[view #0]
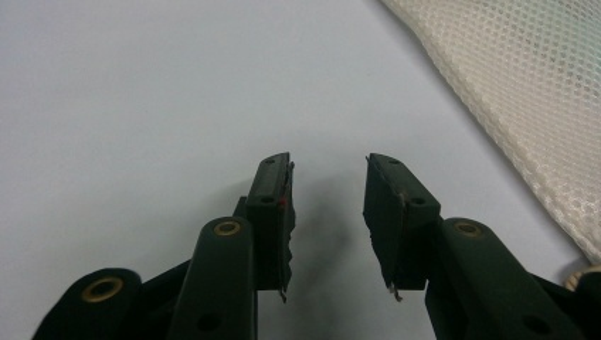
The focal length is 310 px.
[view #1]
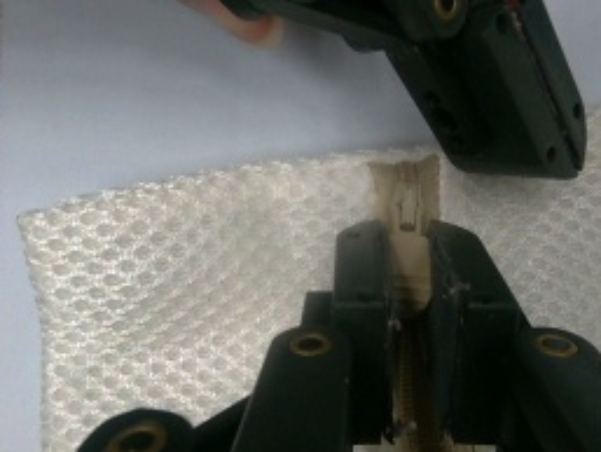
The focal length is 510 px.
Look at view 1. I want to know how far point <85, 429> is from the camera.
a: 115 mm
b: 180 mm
a
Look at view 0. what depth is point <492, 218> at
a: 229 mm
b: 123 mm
b
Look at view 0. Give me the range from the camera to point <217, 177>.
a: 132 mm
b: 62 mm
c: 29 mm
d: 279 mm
a
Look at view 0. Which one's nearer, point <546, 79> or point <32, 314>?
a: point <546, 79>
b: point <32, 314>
b
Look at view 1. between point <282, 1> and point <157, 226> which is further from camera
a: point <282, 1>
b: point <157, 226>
b
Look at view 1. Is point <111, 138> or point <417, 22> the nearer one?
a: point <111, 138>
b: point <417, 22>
b
